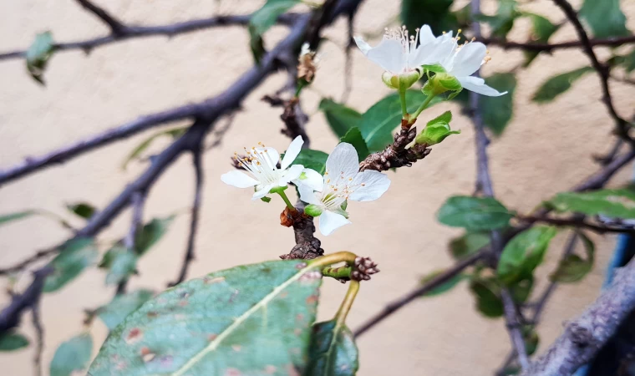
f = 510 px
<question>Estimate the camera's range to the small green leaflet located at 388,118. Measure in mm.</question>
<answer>126mm</answer>
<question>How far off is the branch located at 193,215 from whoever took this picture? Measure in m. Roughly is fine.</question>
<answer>0.23m</answer>
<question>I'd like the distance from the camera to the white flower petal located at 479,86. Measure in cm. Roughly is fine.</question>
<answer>9cm</answer>
